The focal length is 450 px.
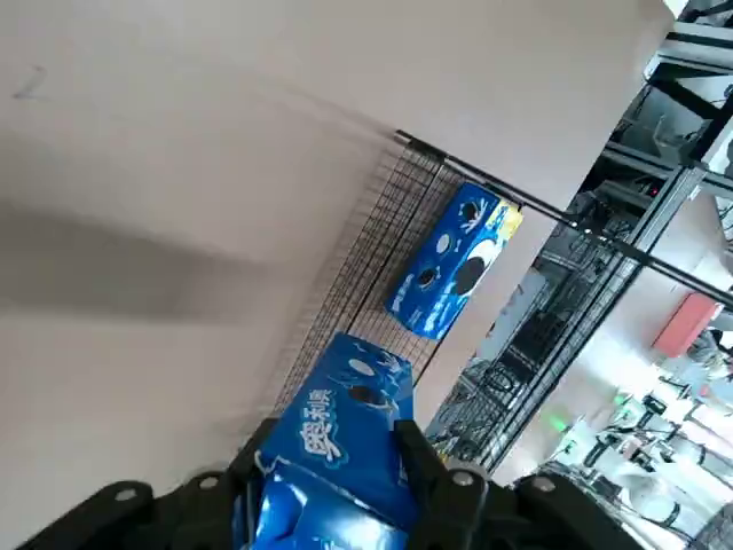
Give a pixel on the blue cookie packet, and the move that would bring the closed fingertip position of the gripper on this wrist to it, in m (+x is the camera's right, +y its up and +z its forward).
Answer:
(345,435), offset (0.002, 0.007, -0.024)

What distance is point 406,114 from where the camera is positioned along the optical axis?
0.401m

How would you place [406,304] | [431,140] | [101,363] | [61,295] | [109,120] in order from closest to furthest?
[109,120], [61,295], [101,363], [431,140], [406,304]

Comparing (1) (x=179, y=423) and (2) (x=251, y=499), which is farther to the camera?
(1) (x=179, y=423)

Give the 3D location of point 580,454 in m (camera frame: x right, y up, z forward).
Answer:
(0.843, -0.705, 1.751)

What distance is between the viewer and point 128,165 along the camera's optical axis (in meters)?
0.282

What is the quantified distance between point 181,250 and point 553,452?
75.37 inches

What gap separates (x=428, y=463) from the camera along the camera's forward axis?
0.373 ft

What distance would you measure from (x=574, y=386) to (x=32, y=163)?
5.106ft

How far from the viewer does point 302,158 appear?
0.359 m

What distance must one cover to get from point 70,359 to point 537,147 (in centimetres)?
54.5

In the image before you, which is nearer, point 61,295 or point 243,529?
point 243,529

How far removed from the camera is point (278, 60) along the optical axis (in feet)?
1.002

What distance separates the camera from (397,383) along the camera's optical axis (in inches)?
7.23

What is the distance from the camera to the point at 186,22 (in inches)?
10.25

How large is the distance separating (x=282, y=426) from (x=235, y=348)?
0.312 meters

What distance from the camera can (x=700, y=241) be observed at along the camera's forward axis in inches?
58.92

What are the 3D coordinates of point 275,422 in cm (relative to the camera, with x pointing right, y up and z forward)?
(-2.9, -4.6, 13.9)
